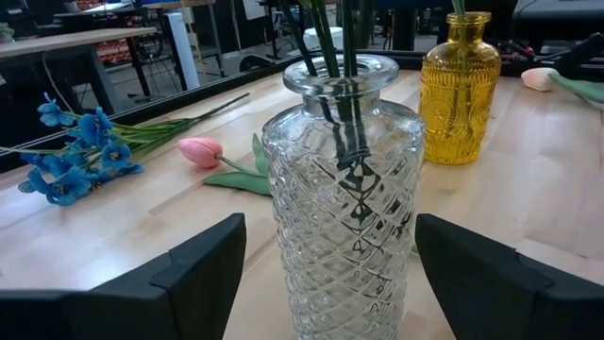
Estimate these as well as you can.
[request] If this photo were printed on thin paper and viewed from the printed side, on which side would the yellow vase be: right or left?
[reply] Right.
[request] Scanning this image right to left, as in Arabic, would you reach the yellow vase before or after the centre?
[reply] Before.
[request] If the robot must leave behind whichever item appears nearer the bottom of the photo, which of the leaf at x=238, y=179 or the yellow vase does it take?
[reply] The yellow vase.
